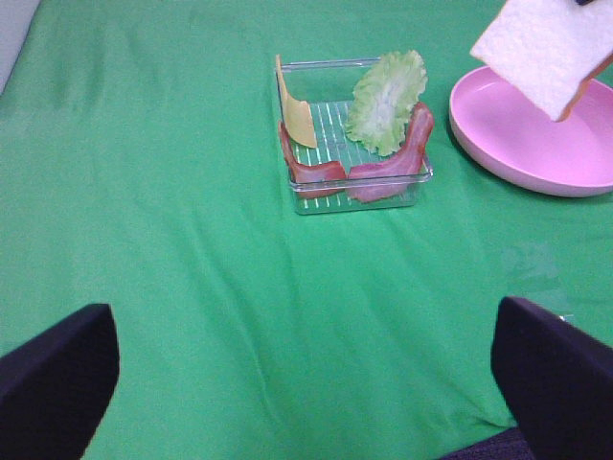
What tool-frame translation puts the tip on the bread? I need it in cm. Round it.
22cm right, 6cm up, 34cm forward
